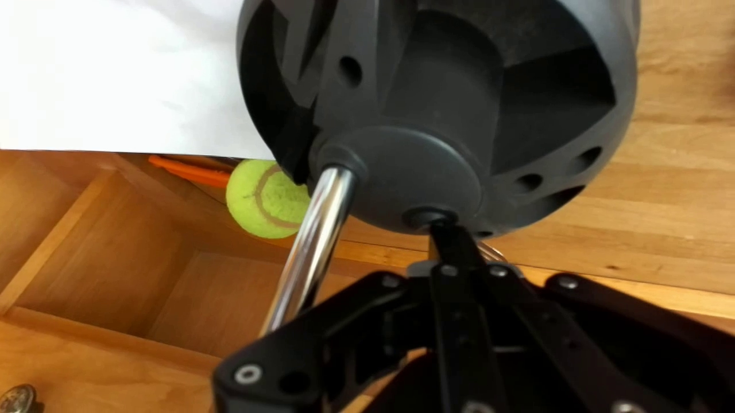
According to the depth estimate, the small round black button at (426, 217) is 160mm from the camera.
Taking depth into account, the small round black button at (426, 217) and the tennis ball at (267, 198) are 142mm apart.
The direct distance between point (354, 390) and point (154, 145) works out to 242mm.
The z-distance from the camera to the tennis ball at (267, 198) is 271mm.
